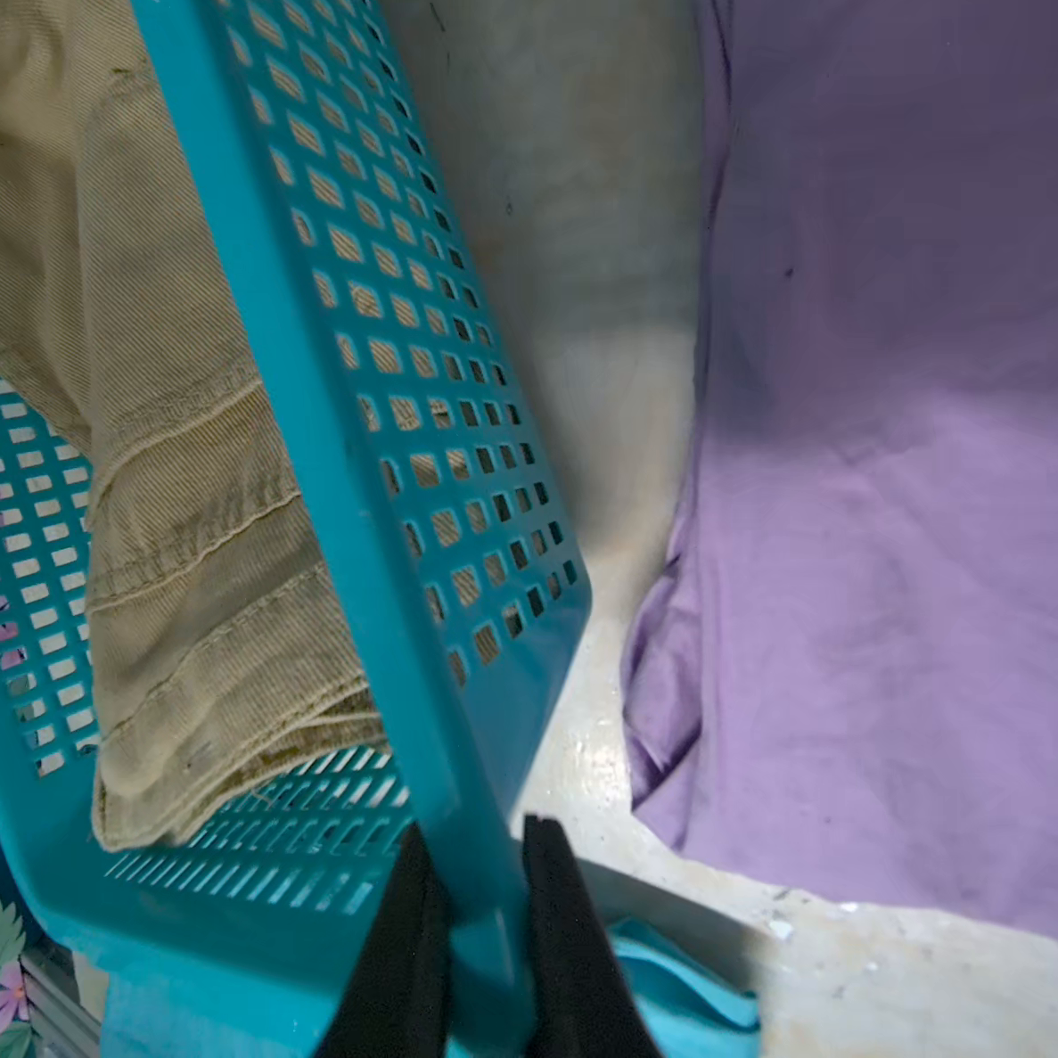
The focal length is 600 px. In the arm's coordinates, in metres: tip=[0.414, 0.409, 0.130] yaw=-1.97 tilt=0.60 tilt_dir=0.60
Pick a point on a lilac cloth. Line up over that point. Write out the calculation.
Lilac cloth: at (967, 651)
Going straight down, the gripper lands at: (637, 653)
Offset right in the picture ≈ 0.074 m
Offset up in the picture ≈ 0.018 m
Picture right, in the arm's axes = (cos(yaw), sin(yaw)) = (cos(-1.97), sin(-1.97)) = (-0.389, -0.921)
Picture up, in the arm's axes = (-sin(yaw), cos(yaw)) = (0.921, -0.389)
Move = offset right · picture right + offset up · picture up = 0.074 · (-0.389, -0.921) + 0.018 · (0.921, -0.389) = (-0.012, -0.075) m
New position = tip + move = (0.414, 0.409) + (-0.012, -0.075) = (0.402, 0.334) m
Length of the move = √((-0.012)² + (-0.075)²) = 0.076 m
Lined up before the move (within 0.02 m)? 0.076 ≥ 0.02, so no
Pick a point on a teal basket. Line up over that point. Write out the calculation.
Teal basket: at (230, 918)
Going straight down, the gripper lands at: (637, 653)
Offset right in the picture ≈ -0.074 m
Offset up in the picture ≈ -0.049 m
Picture right, in the arm's axes = (cos(yaw), sin(yaw)) = (cos(-1.97), sin(-1.97)) = (-0.389, -0.921)
Picture up, in the arm's axes = (-sin(yaw), cos(yaw)) = (0.921, -0.389)
Move = offset right · picture right + offset up · picture up = -0.074 · (-0.389, -0.921) + (-0.049) · (0.921, -0.389) = (-0.016, 0.087) m
New position = tip + move = (0.414, 0.409) + (-0.016, 0.087) = (0.398, 0.496) m
Length of the move = √((-0.016)² + 0.087²) = 0.088 m
Lined up before the move (within 0.02 m)? 0.088 ≥ 0.02, so no
